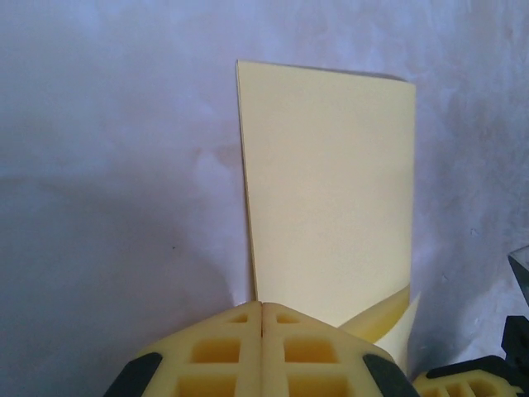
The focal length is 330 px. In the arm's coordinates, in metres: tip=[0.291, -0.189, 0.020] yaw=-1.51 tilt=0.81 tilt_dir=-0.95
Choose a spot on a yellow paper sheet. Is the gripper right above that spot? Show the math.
Yellow paper sheet: at (327, 136)
Where the gripper would land: (242, 310)
Gap right in the picture ≈ 0.037 m
Gap up in the picture ≈ 0.057 m
Picture right, in the arm's axes = (cos(yaw), sin(yaw)) = (cos(-1.51), sin(-1.51)) = (0.061, -0.998)
Picture up, in the arm's axes = (-sin(yaw), cos(yaw)) = (0.998, 0.061)
Move = gap right × picture right + gap up × picture up = 0.037 × (0.061, -0.998) + 0.057 × (0.998, 0.061) = (0.059, -0.033) m
New position = tip + move = (0.291, -0.189) + (0.059, -0.033) = (0.350, -0.222) m
Distance to move = √(0.059² + (-0.033)²) = 0.068 m
Lined up (within 0.02 m)? 0.068 ≥ 0.02, so no
